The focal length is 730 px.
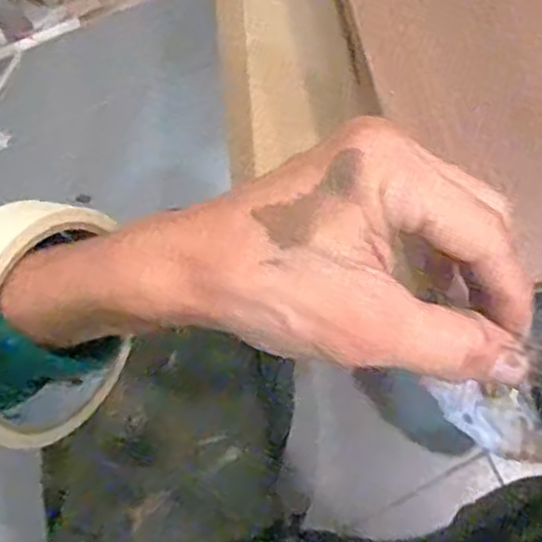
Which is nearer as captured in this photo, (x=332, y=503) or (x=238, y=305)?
(x=238, y=305)

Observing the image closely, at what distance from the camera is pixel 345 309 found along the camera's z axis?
0.225 m

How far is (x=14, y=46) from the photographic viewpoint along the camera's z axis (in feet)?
3.463

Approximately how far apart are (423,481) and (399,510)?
0.149ft

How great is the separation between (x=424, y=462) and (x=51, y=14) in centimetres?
81.8

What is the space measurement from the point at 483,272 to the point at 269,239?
6.9 cm

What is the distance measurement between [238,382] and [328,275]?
0.437 metres

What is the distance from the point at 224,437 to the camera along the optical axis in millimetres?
644

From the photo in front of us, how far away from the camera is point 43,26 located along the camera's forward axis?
1.063m

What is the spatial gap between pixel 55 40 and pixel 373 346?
98.2cm

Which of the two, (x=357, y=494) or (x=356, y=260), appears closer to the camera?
(x=356, y=260)

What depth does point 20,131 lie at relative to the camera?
1.045 m

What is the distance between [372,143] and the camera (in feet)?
0.705

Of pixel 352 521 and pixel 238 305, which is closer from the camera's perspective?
pixel 238 305

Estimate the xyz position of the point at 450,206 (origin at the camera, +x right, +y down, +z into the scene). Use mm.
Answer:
(56, -20, 222)

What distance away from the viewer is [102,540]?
0.586 m

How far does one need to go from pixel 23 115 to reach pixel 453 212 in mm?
947

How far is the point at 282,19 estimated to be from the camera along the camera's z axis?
460 millimetres

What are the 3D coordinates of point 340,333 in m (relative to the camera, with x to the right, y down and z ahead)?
(0.022, 0.018, 0.228)

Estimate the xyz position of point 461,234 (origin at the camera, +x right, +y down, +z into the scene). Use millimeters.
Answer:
(60, -12, 224)

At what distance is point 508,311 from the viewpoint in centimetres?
23.5
